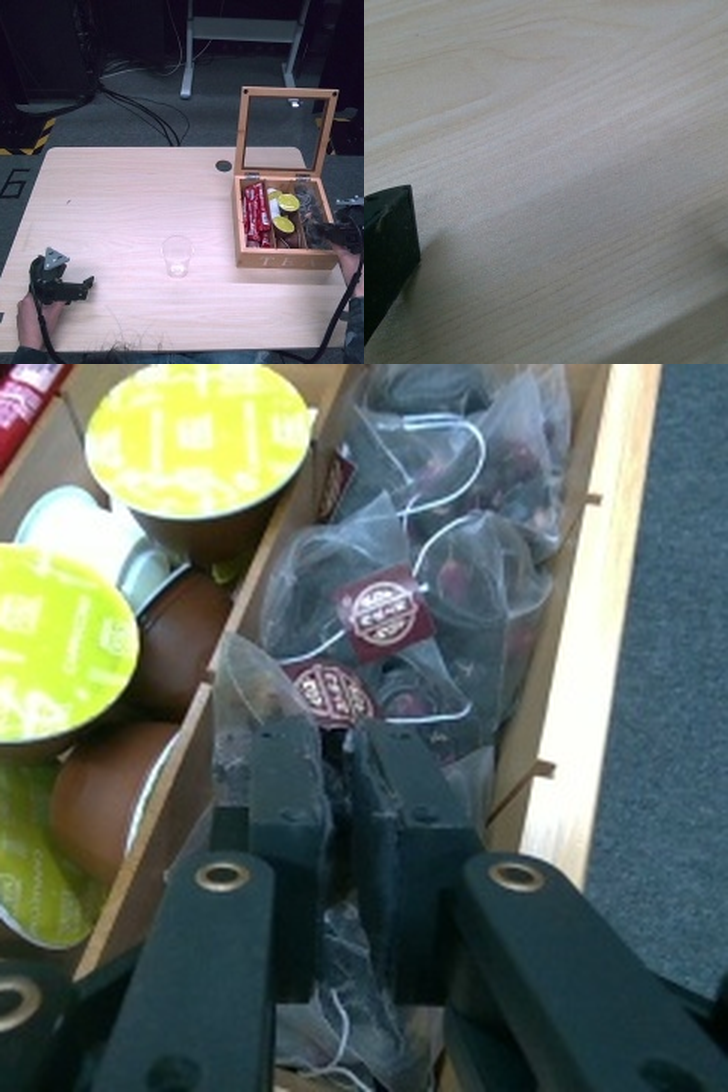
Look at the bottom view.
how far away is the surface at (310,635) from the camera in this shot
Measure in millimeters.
164
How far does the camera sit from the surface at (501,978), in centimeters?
6.4
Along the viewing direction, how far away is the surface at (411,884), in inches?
3.1
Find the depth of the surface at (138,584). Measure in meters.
0.173
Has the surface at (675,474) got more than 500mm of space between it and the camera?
Yep
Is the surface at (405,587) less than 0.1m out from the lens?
Nope
